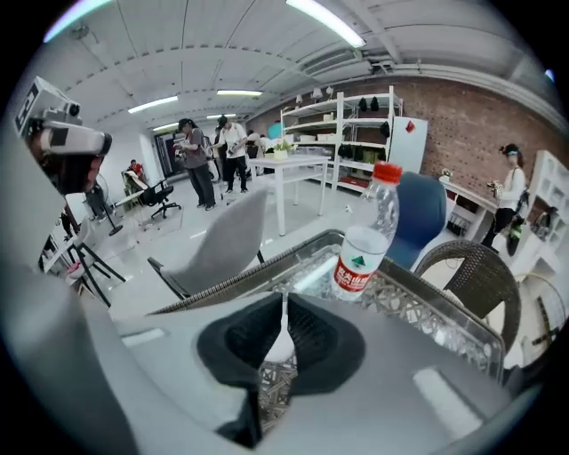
So how far is the surface at (176, 195) from the surface at (376, 224), in m? Digits only.
4.67

Please tell me the depth of the surface at (188, 194) as seen from the camera. I need it in m. Digits only.
3.29

Please tell me the depth of the surface at (238, 154) as seen from the camera. I need it in m. Digits only.
2.43

which one is more distant the surface at (192, 163) or the surface at (376, 224)
surface at (192, 163)

Tell me the distance between the surface at (397, 159) and the surface at (192, 163). I need it in m. Digits only.
3.35

If you measured straight from the surface at (188, 194) to the surface at (238, 154) with a ruler, what would you get, in m? Digits only.
2.09

What is the distance between the camera and the surface at (351, 198), in m? Digits only.
2.43

